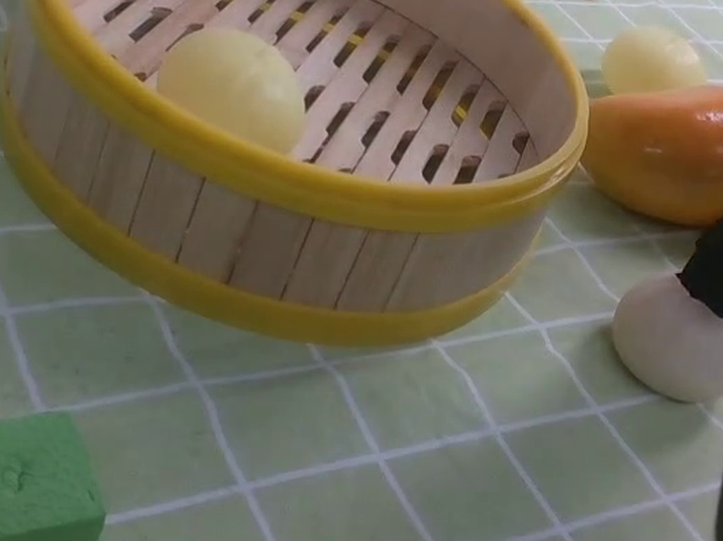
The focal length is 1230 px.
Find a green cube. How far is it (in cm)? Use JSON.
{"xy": [10, 502], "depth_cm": 28.7}
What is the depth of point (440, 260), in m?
0.408
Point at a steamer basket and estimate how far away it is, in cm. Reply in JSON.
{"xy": [356, 242], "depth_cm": 38.9}
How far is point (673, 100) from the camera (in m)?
0.535
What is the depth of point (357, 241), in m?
0.389
